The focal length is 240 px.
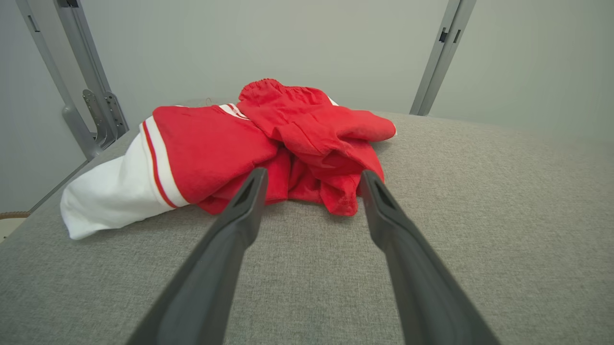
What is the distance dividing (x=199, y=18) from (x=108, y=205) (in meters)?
0.561

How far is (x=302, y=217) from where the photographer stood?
21.4 cm

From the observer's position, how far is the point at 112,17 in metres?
0.546

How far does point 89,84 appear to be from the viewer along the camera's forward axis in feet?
2.000

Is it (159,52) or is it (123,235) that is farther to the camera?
(159,52)

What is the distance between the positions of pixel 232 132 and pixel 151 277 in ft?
0.419

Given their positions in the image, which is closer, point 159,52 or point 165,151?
point 165,151

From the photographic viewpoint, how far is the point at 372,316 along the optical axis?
0.157 m

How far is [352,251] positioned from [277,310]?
0.239 feet

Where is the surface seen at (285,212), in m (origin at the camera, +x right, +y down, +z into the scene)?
(-0.020, 0.045, 0.216)

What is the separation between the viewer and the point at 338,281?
172 millimetres

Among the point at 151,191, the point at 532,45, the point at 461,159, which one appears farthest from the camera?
the point at 532,45

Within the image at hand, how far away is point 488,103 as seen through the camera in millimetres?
703

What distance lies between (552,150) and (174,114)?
0.539 m

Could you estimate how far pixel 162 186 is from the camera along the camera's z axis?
166 mm

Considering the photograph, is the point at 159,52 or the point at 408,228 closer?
the point at 408,228

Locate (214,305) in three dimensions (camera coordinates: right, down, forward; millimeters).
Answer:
(-24, 37, 60)

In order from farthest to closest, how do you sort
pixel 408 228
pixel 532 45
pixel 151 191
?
pixel 532 45, pixel 151 191, pixel 408 228

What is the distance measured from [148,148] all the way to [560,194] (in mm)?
443

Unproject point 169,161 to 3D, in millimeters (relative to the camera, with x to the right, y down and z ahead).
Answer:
(-101, -3, 171)

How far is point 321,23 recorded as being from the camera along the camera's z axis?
56.9cm

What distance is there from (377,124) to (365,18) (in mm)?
437

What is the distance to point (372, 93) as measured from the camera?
68.2cm
